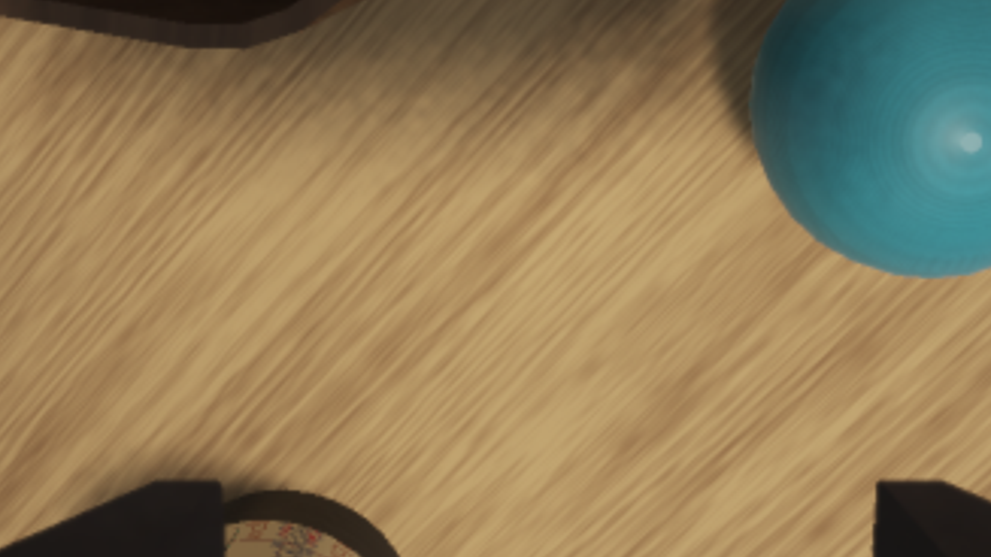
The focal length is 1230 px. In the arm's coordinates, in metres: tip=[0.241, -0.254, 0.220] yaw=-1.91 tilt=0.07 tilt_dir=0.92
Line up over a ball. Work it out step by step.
Ball: at (931, 104)
Where the gripper would land: (595, 138)
Error right in the picture ≈ 0.058 m
Error up in the picture ≈ 0.022 m
Picture right, in the arm's axes = (cos(yaw), sin(yaw)) = (cos(-1.91), sin(-1.91)) = (-0.333, -0.943)
Picture up, in the arm's axes = (-sin(yaw), cos(yaw)) = (0.943, -0.333)
Move = error right × picture right + error up × picture up = 0.058 × (-0.333, -0.943) + 0.022 × (0.943, -0.333) = (0.001, -0.062) m
New position = tip + move = (0.241, -0.254) + (0.001, -0.062) = (0.242, -0.316) m
Distance to move = √(0.001² + (-0.062)²) = 0.062 m
Lined up before the move (within 0.02 m)? 0.062 ≥ 0.02, so no
